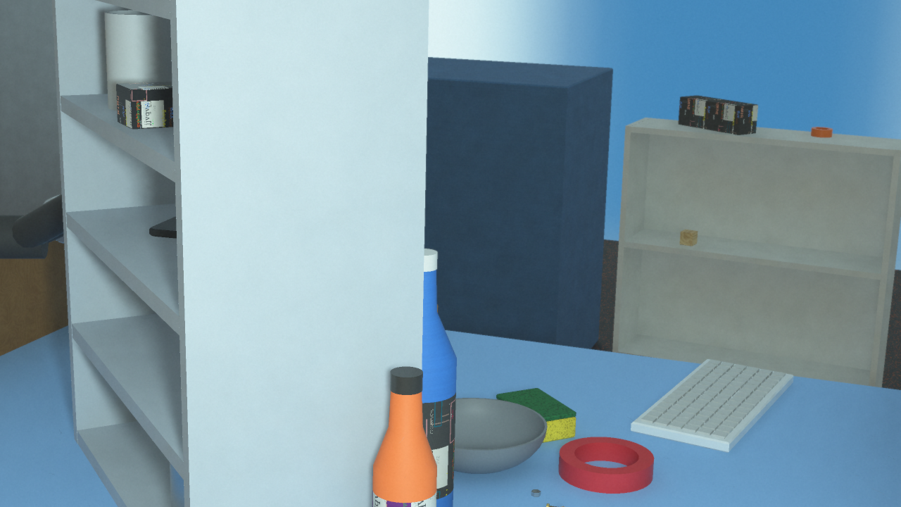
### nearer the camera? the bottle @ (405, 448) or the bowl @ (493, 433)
bottle

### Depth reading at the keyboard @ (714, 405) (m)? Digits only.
1.72

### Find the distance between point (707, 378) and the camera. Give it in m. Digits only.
1.83

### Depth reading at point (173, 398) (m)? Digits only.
1.32

